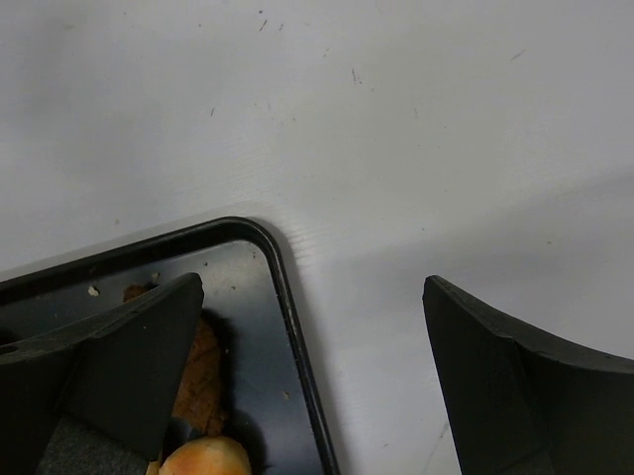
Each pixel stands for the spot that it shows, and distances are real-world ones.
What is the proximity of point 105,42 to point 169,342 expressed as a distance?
1.027 feet

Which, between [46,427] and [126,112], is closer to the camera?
[46,427]

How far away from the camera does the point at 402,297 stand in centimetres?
28.8

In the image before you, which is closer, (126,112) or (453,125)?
(453,125)

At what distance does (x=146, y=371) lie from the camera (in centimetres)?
10.3

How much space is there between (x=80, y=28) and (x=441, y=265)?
35.5 centimetres

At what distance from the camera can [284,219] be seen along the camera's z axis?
30.0 centimetres

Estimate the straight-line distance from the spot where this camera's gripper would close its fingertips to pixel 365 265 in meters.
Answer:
0.15

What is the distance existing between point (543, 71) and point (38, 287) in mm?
425

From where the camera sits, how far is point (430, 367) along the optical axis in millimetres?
284

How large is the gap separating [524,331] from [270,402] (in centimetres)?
24.5

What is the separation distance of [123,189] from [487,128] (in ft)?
0.95

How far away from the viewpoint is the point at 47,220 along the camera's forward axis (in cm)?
32.1

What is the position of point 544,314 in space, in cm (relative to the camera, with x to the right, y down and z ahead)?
(15.7, 5.7, 27.7)

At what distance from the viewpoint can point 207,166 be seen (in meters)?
0.31

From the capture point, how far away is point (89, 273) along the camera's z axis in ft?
1.00

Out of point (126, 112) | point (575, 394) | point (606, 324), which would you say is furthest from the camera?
point (126, 112)

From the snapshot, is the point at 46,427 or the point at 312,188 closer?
the point at 46,427

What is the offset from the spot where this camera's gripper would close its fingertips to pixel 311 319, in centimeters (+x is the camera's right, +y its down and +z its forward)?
(-0.5, 4.5, 14.6)

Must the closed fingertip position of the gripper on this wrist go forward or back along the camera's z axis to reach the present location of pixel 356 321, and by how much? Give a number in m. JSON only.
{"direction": "forward", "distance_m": 0.142}

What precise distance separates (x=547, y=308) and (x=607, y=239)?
0.07m

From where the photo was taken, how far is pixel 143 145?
1.032ft

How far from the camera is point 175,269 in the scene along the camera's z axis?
0.31 metres

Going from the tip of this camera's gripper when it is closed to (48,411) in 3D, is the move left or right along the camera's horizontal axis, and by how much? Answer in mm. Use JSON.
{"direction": "left", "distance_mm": 42}

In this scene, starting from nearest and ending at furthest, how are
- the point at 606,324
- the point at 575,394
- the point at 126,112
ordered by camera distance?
the point at 575,394 → the point at 606,324 → the point at 126,112

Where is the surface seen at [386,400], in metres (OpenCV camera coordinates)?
(0.045, 0.123, 0.287)

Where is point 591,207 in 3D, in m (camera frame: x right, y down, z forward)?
(0.191, -0.020, 0.276)
